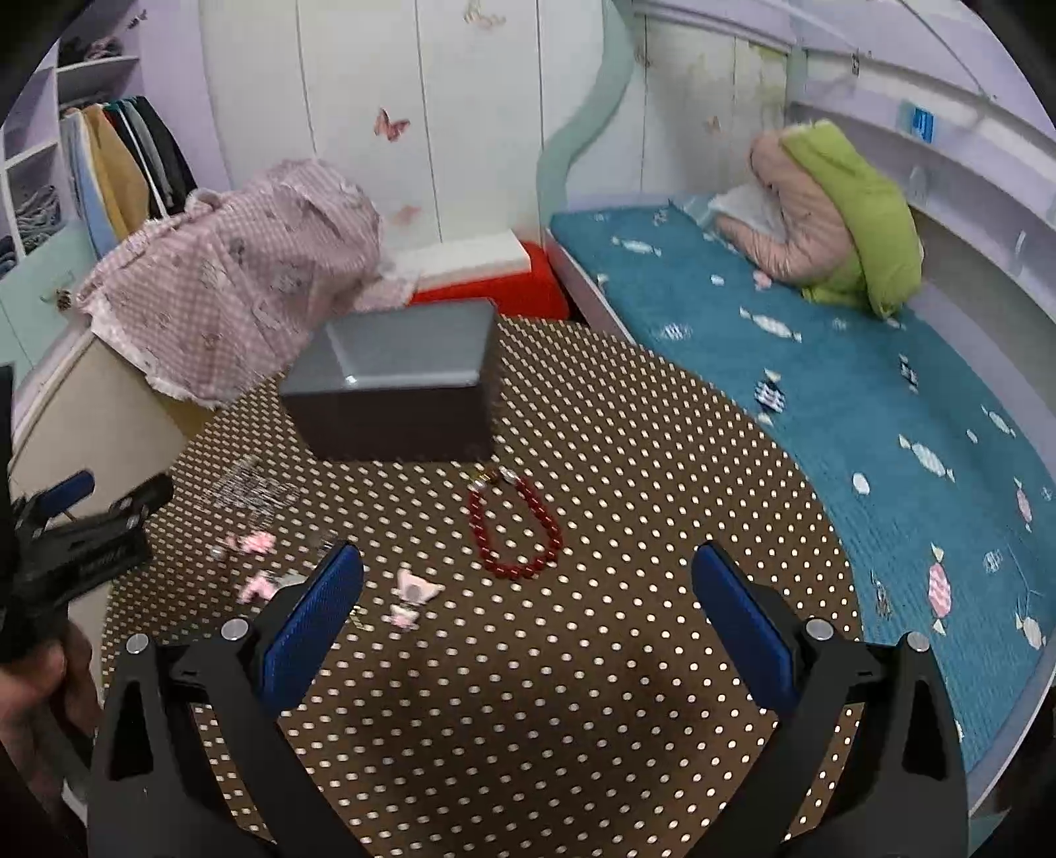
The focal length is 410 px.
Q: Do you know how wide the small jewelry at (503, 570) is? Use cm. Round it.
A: 5cm
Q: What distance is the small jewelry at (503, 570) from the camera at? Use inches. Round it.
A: 8in
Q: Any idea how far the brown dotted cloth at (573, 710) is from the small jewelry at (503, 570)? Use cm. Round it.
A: 9cm
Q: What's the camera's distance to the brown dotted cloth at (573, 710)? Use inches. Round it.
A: 6in
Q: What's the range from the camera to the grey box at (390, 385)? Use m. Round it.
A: 0.22m
